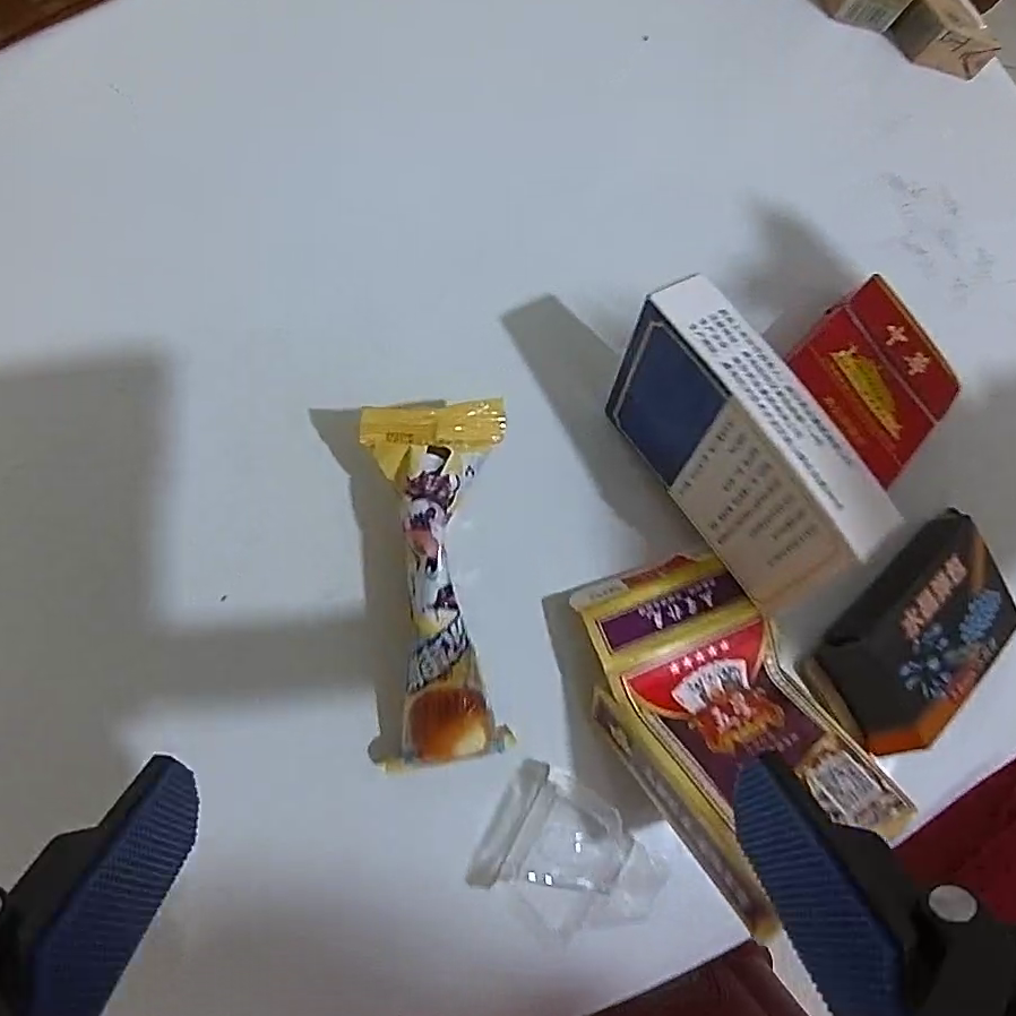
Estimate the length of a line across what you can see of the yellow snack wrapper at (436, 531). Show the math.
Actual size: about 9.7 cm
Endpoints: (430, 401), (449, 762)
Size in the image = sqrt((449 - 430)^2 + (762 - 401)^2) = 361 px
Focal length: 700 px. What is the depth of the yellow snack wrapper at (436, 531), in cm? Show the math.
Distance from the camera = focal length * actual size / size in the image = 700 * 9.7 / 361 = 18.8 cm
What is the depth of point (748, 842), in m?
0.100
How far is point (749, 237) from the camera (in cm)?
22.6
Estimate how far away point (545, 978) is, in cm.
20.4
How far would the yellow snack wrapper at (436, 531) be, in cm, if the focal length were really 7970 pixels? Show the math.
Distance from the camera = focal length * actual size / size in the image = 7970 * 9.7 / 361 = 214.2 cm
